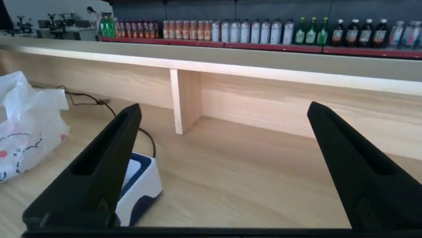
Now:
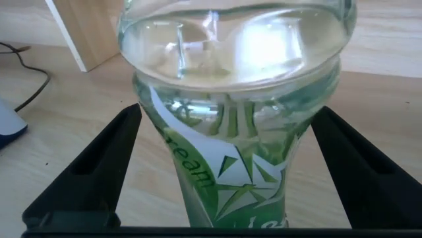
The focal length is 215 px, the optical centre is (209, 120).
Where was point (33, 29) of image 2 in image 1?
[119, 86]
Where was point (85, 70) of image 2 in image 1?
[181, 133]
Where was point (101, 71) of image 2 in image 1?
[195, 135]
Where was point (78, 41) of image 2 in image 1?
[182, 109]
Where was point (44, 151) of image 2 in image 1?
[188, 215]
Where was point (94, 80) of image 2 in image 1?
[195, 145]
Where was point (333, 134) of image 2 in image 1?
on the gripper
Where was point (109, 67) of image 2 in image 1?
[202, 133]
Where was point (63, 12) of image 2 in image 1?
[179, 88]
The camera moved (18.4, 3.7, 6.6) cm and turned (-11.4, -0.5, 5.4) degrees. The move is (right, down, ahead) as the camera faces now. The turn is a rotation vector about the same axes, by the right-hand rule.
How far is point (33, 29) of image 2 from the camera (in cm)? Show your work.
Same point in image 1: (119, 86)
Lens distortion: small
With the camera's turn undone = (119, 86) rotated by (11.4, 0.5, -5.4) degrees = (112, 50)
Shift in x = 112 - 33 = 79 px
Pixels from centre = 112 - 209 = -97 px
Depth = (focal length * move right - pixels from centre * move ahead) / shift = (215 * 18.4 - (-97) * 6.6) / 79 = (3956 - (-640.2)) / 79 = 4596.2 / 79 = 58.2 cm
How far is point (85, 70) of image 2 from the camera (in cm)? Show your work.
Same point in image 1: (181, 133)
Lens distortion: small
With the camera's turn undone = (181, 133) rotated by (11.4, 0.5, -5.4) degrees = (182, 93)
Shift in x = 182 - 85 = 97 px
Pixels from centre = 182 - 209 = -27 px
Depth = (focal length * move right - pixels from centre * move ahead) / shift = (215 * 18.4 - (-27) * 6.6) / 97 = (3956 - (-178.2)) / 97 = 4134.2 / 97 = 42.6 cm
